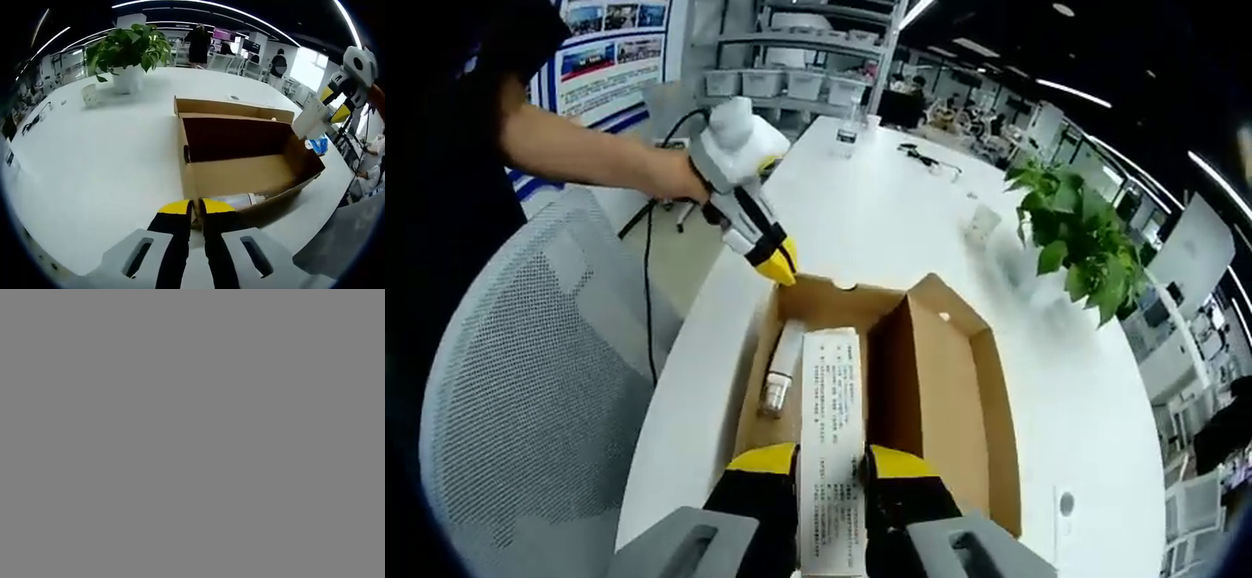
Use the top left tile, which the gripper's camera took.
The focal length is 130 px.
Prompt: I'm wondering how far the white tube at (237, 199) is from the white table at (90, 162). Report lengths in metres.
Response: 0.303 m.

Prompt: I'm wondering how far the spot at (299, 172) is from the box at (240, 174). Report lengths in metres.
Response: 0.174 m.

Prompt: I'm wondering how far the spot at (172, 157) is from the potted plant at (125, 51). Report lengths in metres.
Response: 0.387 m.

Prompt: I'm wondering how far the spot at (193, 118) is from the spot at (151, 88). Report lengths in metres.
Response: 0.412 m.

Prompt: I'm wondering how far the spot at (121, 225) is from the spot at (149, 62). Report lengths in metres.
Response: 0.441 m.

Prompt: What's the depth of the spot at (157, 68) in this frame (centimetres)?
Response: 83.7 cm.

